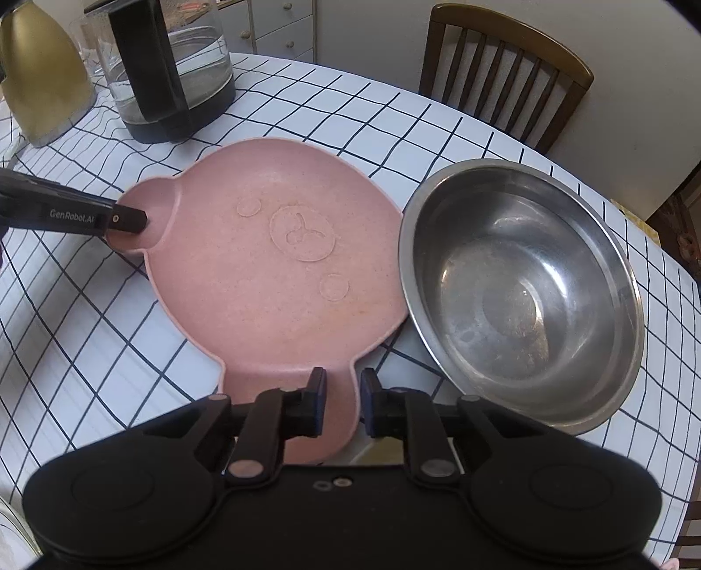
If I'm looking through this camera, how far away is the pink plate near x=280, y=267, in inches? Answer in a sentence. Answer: I'd say 8.6 inches.
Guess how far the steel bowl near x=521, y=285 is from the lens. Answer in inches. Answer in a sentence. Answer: That's 8.7 inches.
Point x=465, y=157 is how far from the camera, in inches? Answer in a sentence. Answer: The depth is 10.9 inches.
